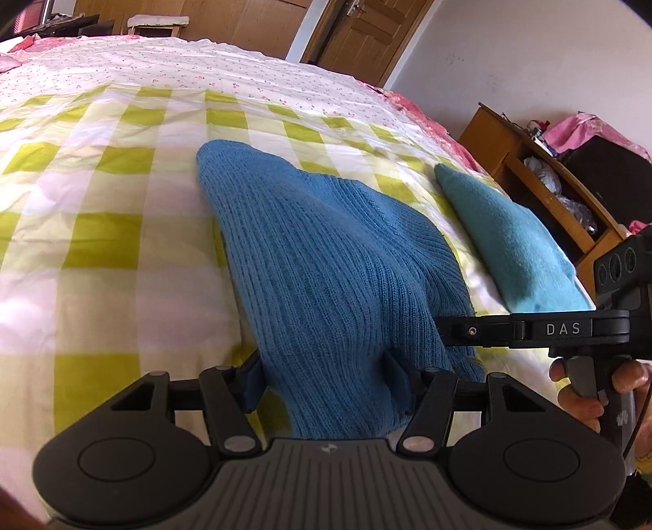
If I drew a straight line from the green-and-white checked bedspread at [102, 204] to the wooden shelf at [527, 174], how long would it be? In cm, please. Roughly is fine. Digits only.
152
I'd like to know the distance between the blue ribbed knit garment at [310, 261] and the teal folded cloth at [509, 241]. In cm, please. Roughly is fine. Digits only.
30
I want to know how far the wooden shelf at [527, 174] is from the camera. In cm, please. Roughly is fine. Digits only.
113
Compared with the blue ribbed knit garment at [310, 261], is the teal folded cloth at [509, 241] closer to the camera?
no
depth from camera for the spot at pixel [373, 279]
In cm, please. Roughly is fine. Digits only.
16
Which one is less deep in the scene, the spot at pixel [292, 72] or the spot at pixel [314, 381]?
spot at pixel [314, 381]
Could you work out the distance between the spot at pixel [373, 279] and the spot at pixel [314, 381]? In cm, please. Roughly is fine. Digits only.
6
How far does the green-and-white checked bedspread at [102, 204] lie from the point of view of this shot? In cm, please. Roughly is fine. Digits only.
18
